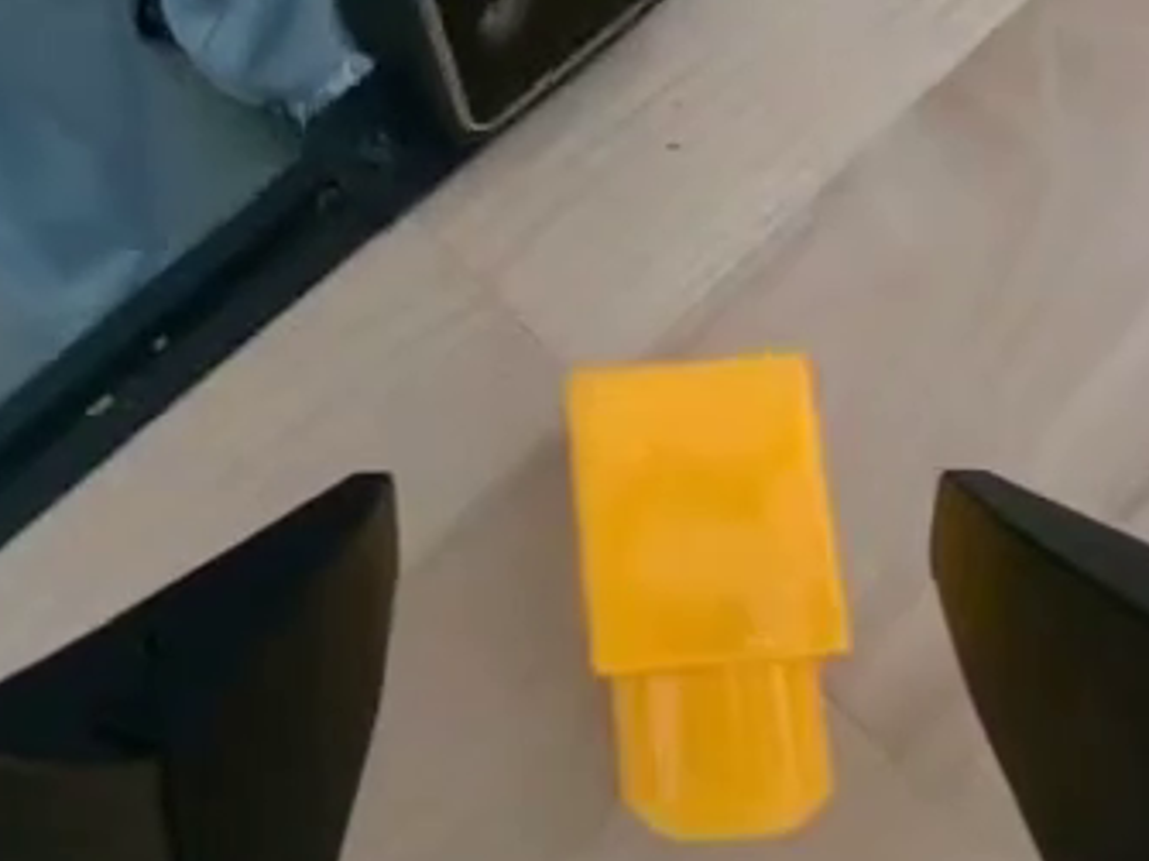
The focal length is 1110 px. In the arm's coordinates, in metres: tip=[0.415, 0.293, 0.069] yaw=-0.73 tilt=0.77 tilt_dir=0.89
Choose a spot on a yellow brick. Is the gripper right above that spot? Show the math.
Yellow brick: at (704, 574)
Going straight down, the gripper lands at: (655, 569)
Offset right in the picture ≈ 0.006 m
Offset up in the picture ≈ 0.000 m
Picture right, in the arm's axes = (cos(yaw), sin(yaw)) = (cos(-0.73), sin(-0.73)) = (0.745, -0.667)
Picture up, in the arm's axes = (-sin(yaw), cos(yaw)) = (0.667, 0.745)
Move = offset right × picture right + offset up × picture up = 0.006 × (0.745, -0.667) + 0.000 × (0.667, 0.745) = (0.004, -0.004) m
Target = tip + move = (0.415, 0.293) + (0.004, -0.004) = (0.419, 0.289) m
Distance to move = √(0.004² + (-0.004)²) = 0.006 m
Lined up (within 0.02 m)? 0.006 < 0.02, so yes
